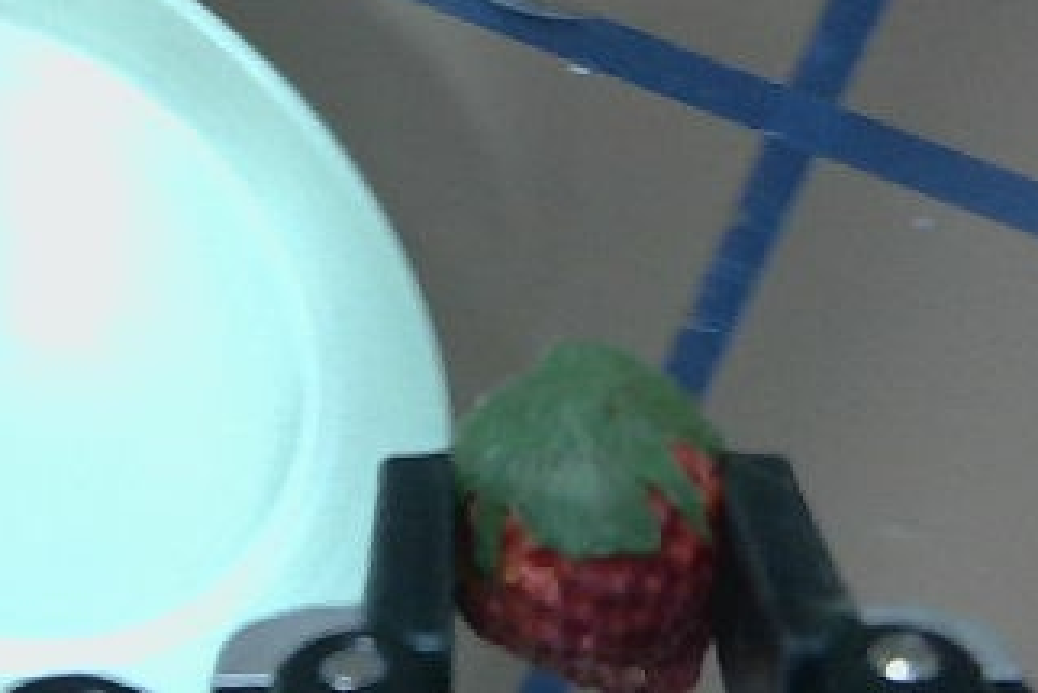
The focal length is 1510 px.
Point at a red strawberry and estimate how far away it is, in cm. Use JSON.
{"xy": [588, 462], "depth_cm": 13.9}
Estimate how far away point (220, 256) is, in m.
0.28
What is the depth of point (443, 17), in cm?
26.6
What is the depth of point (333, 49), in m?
0.27
